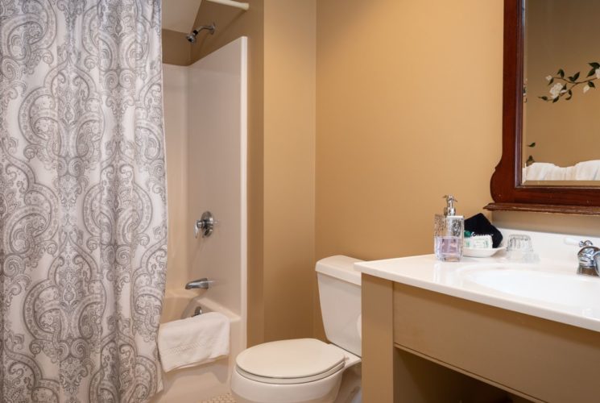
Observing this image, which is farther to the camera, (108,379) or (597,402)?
(108,379)

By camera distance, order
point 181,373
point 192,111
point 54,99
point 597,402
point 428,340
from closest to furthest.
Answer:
1. point 597,402
2. point 428,340
3. point 54,99
4. point 181,373
5. point 192,111

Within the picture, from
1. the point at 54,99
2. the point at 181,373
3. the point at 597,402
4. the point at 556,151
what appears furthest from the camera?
the point at 181,373

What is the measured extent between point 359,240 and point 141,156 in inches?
41.5

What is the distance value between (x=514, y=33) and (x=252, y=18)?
51.7 inches

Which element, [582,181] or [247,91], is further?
[247,91]

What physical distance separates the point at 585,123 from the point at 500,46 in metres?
0.39

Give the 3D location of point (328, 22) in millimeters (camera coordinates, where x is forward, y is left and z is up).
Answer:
(2309, -148, 911)

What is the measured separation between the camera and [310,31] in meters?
2.38

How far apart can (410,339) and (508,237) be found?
0.56 metres

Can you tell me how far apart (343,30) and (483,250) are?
1310 millimetres

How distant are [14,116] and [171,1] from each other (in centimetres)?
149

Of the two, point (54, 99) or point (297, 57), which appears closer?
point (54, 99)

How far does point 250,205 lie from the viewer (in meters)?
2.32

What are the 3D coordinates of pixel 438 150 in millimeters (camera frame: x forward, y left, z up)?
(1752, -537, 198)

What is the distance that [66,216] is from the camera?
183 cm

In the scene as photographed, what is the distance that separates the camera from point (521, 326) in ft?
3.06

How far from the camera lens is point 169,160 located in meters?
3.00

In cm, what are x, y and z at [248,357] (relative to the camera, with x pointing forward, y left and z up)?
(176, 20, -61)

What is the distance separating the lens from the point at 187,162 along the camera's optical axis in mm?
3041

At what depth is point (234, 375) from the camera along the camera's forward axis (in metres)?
1.69

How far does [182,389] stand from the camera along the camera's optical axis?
2146mm

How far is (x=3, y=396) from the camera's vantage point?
1.72 metres
